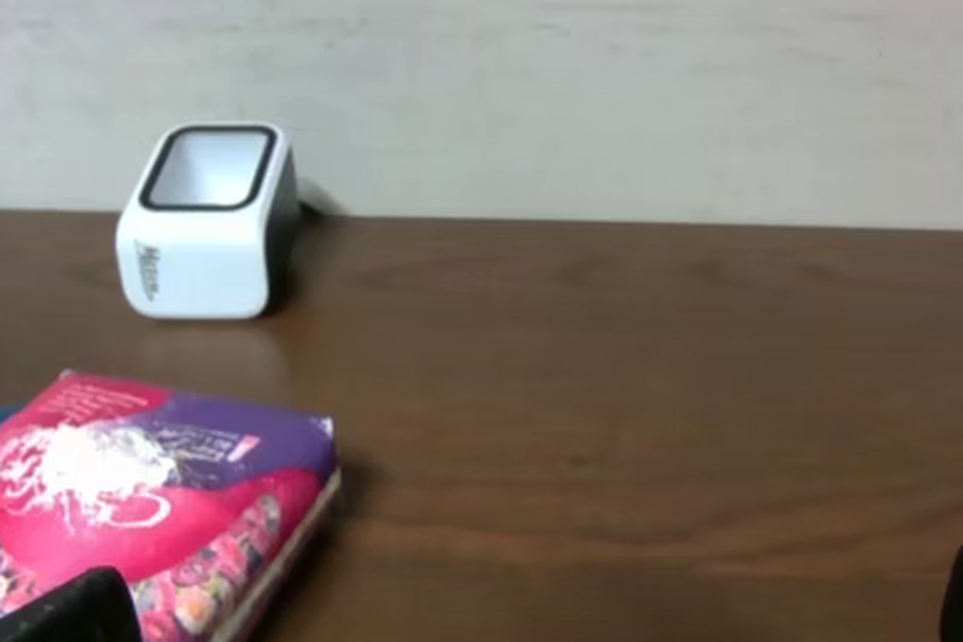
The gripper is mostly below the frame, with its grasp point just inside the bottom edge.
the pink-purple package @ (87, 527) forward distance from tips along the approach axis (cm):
13.3
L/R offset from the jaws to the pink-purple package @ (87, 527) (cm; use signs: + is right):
-13.9
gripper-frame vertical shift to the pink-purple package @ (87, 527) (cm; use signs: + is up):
-8.8
